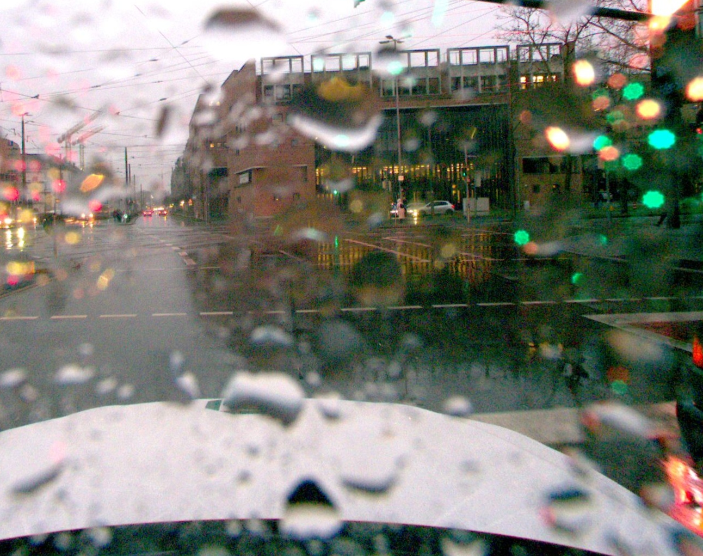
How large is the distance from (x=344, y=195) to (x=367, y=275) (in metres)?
23.5

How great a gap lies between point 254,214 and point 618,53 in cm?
5509

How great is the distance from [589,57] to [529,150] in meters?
57.4

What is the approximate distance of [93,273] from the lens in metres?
11.8

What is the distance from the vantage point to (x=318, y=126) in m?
65.3

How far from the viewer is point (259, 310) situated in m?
7.80

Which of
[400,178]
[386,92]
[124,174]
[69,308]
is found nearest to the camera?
[69,308]

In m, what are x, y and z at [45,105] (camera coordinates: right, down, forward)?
(-5.99, -3.29, 9.16)

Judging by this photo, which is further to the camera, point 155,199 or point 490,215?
point 155,199

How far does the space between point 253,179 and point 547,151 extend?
3570 centimetres

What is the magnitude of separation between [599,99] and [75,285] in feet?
42.8

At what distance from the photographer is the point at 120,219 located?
52.7 meters

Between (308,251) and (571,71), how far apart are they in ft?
176

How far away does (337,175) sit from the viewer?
5775 centimetres

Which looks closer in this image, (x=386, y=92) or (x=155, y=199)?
(x=155, y=199)

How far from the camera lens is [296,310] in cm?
779

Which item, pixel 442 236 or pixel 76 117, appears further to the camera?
pixel 442 236

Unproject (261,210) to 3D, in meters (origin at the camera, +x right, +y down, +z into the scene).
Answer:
(-11.25, -8.22, 65.01)

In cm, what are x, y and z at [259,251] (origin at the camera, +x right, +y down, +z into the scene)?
(-1185, -317, 6696)

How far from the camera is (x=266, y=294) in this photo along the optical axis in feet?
29.8

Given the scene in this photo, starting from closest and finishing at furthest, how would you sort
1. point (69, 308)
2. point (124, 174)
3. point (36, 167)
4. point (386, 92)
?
point (69, 308), point (36, 167), point (124, 174), point (386, 92)

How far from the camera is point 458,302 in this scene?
854cm

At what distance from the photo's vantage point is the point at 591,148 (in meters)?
14.4
